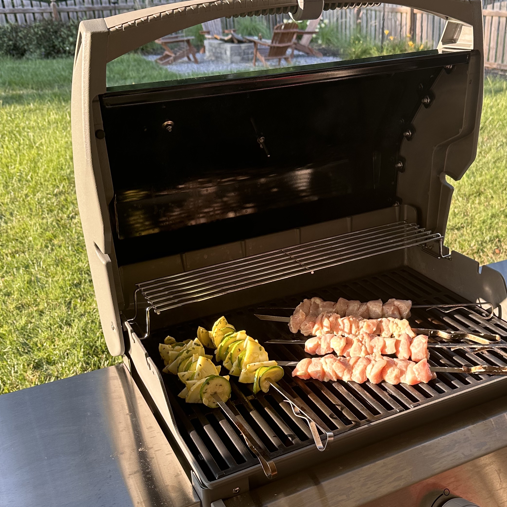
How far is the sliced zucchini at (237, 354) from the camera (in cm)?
141.6
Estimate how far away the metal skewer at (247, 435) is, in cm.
120.3
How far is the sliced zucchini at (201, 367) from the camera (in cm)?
137.7
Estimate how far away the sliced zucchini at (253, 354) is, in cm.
140.5
